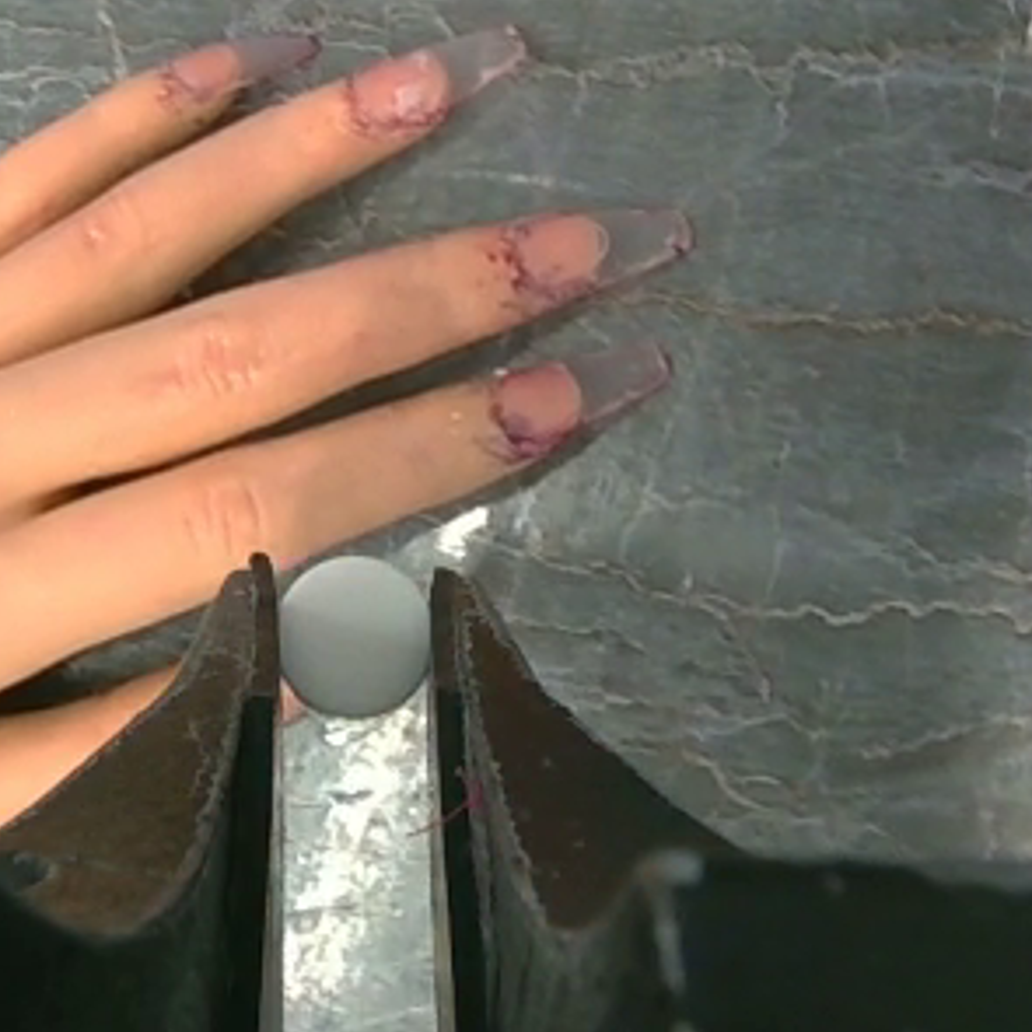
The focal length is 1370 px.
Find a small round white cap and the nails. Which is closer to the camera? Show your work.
Small round white cap: at (358, 634), depth ≈ 13.2 cm
Nails: at (638, 236), depth ≈ 17.7 cm
Depths: 13.2 < 17.7
Closer: small round white cap
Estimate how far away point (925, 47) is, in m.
0.166
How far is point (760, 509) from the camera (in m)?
0.171
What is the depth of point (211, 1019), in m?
0.064
